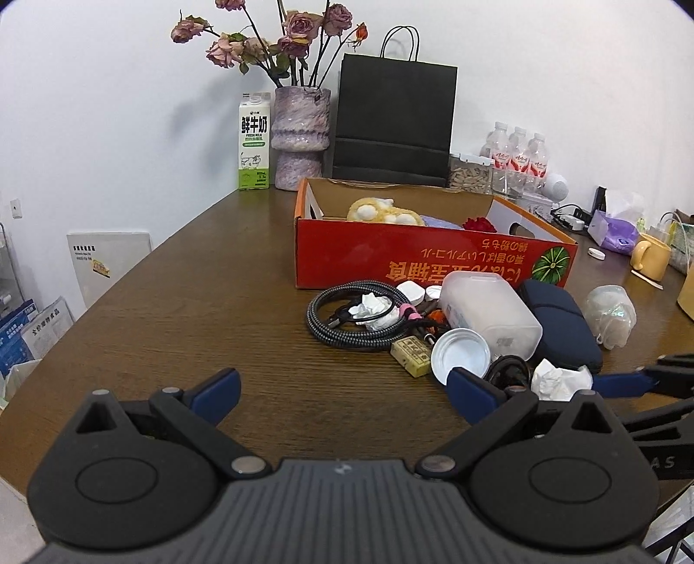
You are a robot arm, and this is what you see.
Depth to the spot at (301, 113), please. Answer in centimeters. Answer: 61.0 cm
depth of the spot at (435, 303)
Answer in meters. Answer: 0.286 m
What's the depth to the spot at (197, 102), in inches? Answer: 27.4 in
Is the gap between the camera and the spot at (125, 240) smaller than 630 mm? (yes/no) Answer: No
